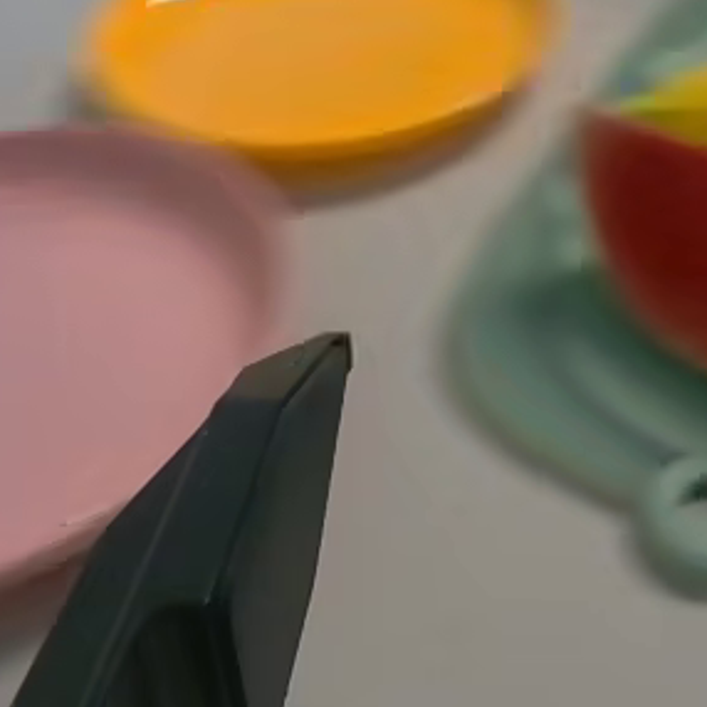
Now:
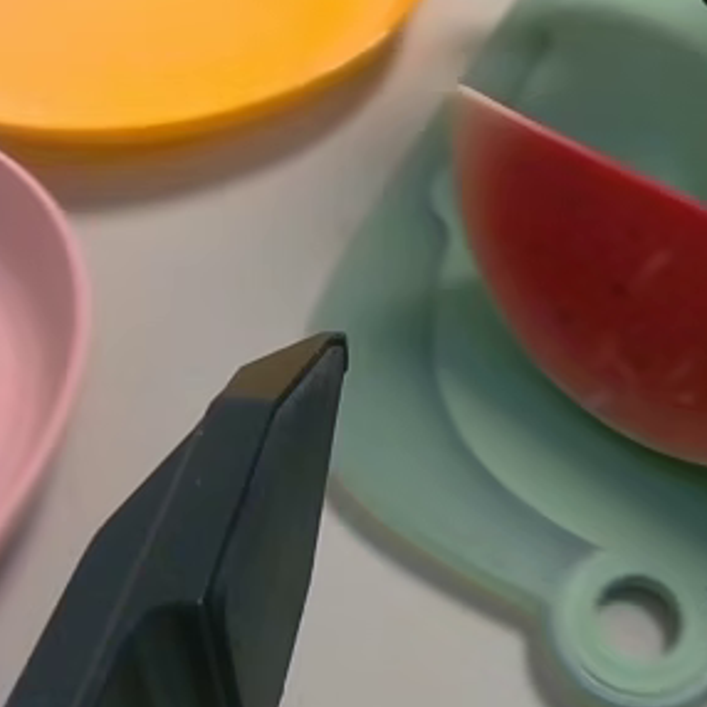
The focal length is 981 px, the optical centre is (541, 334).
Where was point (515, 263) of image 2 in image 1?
[619, 230]
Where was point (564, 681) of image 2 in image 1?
[654, 552]
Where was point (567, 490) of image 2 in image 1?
[659, 414]
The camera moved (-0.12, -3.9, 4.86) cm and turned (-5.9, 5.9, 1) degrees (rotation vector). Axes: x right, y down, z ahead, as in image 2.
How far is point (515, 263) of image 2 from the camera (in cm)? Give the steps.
Same point in image 1: (619, 230)
Lens distortion: small
Without the rotation = (619, 230) rotated by (5.9, -5.9, -1) degrees = (515, 126)
Disparity in y = 126 − 263 = -137 px
Pixels from centre = 126 − 334 = -208 px
Depth = (focal length × move down − pixels from centre × move ahead) / disparity = (981 × (-3.9) − (-208) × 4.86) / (-137) = (-3825.9 − (-1010.88)) / (-137) = -2815.02 / (-137) = 20.5 cm
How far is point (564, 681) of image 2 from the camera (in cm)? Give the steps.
Same point in image 1: (654, 552)
Lens distortion: small
Without the rotation = (654, 552) rotated by (5.9, -5.9, -1) degrees = (554, 446)
Disparity in y = 446 − 681 = -235 px
Pixels from centre = 446 − 334 = 112 px
Depth = (focal length × move down − pixels from centre × move ahead) / disparity = (981 × (-3.9) − 112 × 4.86) / (-235) = (-3825.9 − 544.32) / (-235) = -4370.22 / (-235) = 18.6 cm
